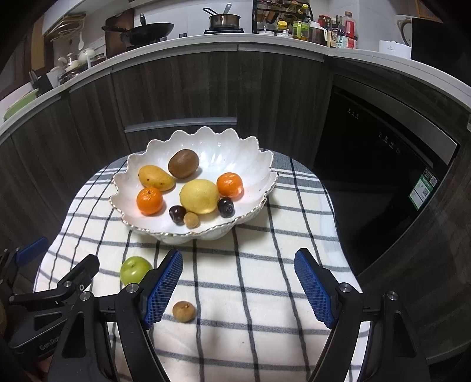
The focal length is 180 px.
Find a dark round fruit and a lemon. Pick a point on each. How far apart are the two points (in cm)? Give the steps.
Dark round fruit: pixel (226, 208), depth ≈ 27.6 cm
Lemon: pixel (198, 195), depth ≈ 26.0 cm
Offset across the image ≈ 4.4 cm
Depth offset = 27.6 - 26.0 = 1.6 cm
Total distance = √(offset across the image² + depth offset²) = √(4.4² + 1.6²) = 4.7 cm
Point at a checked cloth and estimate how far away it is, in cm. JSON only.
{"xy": [255, 328], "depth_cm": 17.8}
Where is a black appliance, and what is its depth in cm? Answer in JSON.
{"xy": [381, 162], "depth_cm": 36.7}
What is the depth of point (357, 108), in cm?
43.6
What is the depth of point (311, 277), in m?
0.086
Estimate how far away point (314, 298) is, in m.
0.080
